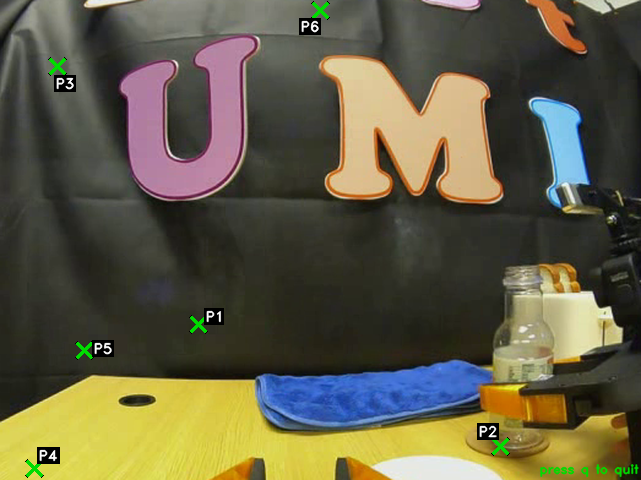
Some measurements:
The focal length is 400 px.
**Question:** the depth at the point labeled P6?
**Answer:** Roughly 0.704 m.

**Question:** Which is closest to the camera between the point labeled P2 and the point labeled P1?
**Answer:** The point labeled P2.

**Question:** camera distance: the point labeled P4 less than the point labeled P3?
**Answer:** Yep.

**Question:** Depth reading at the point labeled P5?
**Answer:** Roughly 0.576 m.

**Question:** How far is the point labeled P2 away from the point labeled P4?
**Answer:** Roughly 0.432 m.

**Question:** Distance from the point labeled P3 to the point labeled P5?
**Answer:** Roughly 0.661 m.

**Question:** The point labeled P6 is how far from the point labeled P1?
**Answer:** Roughly 0.752 m.

